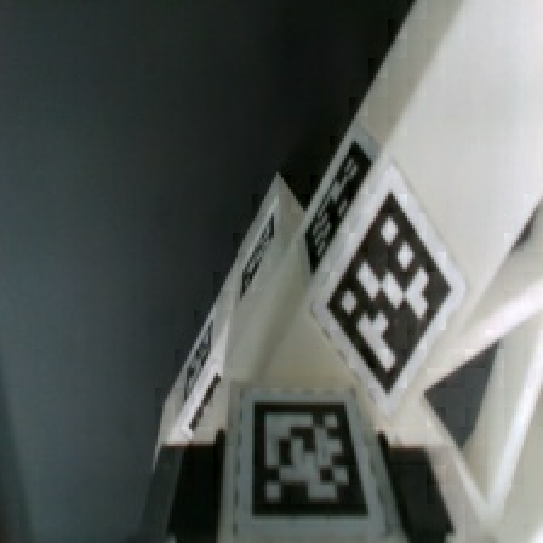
farther from camera: the large square black-and-white tag at 384,275 than the spot at pixel 267,100? (Y/N)
N
farther from camera: the spot at pixel 27,107 than the smaller tag at 333,187? (Y/N)
Y
farther from camera: the spot at pixel 517,151 than the spot at pixel 76,170? (Y/N)
N
